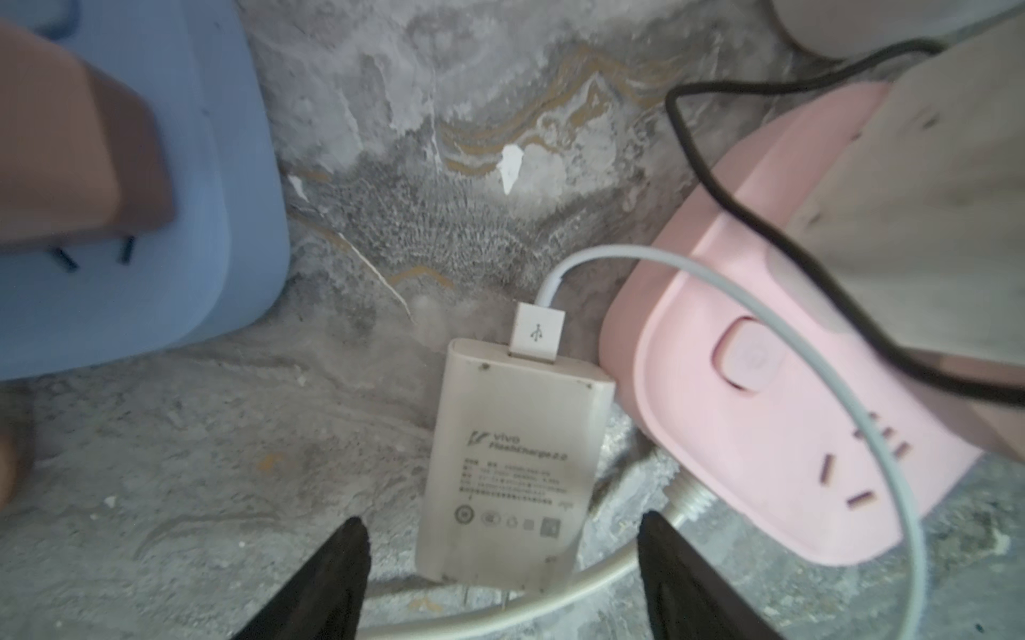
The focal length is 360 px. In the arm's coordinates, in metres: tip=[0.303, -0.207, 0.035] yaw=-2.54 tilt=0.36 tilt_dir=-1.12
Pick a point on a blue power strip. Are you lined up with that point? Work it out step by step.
Blue power strip: at (198, 272)
Where the gripper would land: (499, 531)
Error right in the image ≈ -0.066 m
Error up in the image ≈ 0.063 m
Image right, in the arm's axes = (cos(yaw), sin(yaw)) = (cos(-2.54), sin(-2.54)) = (-0.824, -0.566)
Image up, in the arm's axes = (-sin(yaw), cos(yaw)) = (0.566, -0.824)
Move = error right × image right + error up × image up = -0.066 × (-0.824, -0.566) + 0.063 × (0.566, -0.824) = (0.090, -0.015) m
Goal = tip + move = (0.303, -0.207) + (0.090, -0.015) = (0.393, -0.222) m
Distance to move = √(0.090² + (-0.015)²) = 0.091 m
Lined up (within 0.02 m)? 0.091 ≥ 0.02, so no
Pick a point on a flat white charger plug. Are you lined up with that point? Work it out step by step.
Flat white charger plug: at (515, 465)
Where the gripper would land: (499, 531)
Error right in the image ≈ 0.004 m
Error up in the image ≈ 0.018 m
Image right, in the arm's axes = (cos(yaw), sin(yaw)) = (cos(-2.54), sin(-2.54)) = (-0.824, -0.566)
Image up, in the arm's axes = (-sin(yaw), cos(yaw)) = (0.566, -0.824)
Move = error right × image right + error up × image up = 0.004 × (-0.824, -0.566) + 0.018 × (0.566, -0.824) = (0.007, -0.017) m
Goal = tip + move = (0.303, -0.207) + (0.007, -0.017) = (0.310, -0.224) m
Distance to move = √(0.007² + (-0.017)²) = 0.018 m
Lined up (within 0.02 m)? 0.018 < 0.02, so yes
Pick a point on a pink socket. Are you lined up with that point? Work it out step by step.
Pink socket: at (777, 420)
Where the gripper would land: (499, 531)
Error right in the image ≈ 0.069 m
Error up in the image ≈ 0.029 m
Image right, in the arm's axes = (cos(yaw), sin(yaw)) = (cos(-2.54), sin(-2.54)) = (-0.824, -0.566)
Image up, in the arm's axes = (-sin(yaw), cos(yaw)) = (0.566, -0.824)
Move = error right × image right + error up × image up = 0.069 × (-0.824, -0.566) + 0.029 × (0.566, -0.824) = (-0.040, -0.063) m
Goal = tip + move = (0.303, -0.207) + (-0.040, -0.063) = (0.263, -0.270) m
Distance to move = √((-0.040)² + (-0.063)²) = 0.075 m
Lined up (within 0.02 m)? 0.075 ≥ 0.02, so no
